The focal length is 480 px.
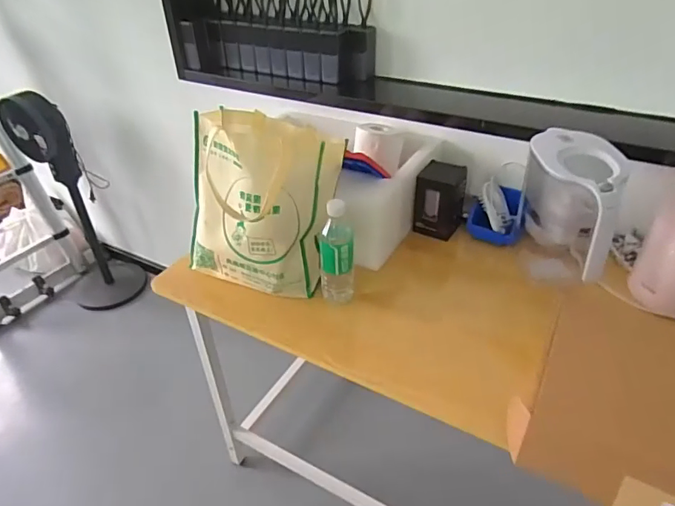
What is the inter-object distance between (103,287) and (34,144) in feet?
2.05

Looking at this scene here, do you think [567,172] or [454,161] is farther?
[454,161]

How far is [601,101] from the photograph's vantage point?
1012 millimetres

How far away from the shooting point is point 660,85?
3.079ft

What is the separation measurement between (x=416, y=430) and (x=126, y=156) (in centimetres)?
153.8

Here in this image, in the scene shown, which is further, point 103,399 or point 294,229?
point 103,399

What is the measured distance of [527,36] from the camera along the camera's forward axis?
3.439 feet

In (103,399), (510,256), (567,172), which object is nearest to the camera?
(567,172)

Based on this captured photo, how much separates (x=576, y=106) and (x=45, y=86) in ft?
6.42

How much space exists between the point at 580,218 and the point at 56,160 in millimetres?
1769

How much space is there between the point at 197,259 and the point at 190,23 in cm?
85.0

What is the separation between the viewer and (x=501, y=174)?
3.593 ft

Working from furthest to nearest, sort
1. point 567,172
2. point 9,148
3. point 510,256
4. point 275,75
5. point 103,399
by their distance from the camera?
point 9,148
point 103,399
point 275,75
point 510,256
point 567,172

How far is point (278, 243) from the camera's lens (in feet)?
2.87

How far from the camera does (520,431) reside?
639 mm

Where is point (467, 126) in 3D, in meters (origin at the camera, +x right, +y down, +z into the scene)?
(0.305, -0.297, 1.134)

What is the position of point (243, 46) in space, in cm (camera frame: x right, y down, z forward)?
(-27.7, -61.0, 143.0)

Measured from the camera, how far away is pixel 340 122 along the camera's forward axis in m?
1.21

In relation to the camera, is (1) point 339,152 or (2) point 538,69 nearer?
(1) point 339,152

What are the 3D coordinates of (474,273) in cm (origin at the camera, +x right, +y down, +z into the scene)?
(29.7, 4.5, 105.0)

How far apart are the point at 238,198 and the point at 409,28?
2.205ft

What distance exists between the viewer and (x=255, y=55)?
1.41 meters

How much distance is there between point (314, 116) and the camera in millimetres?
1234
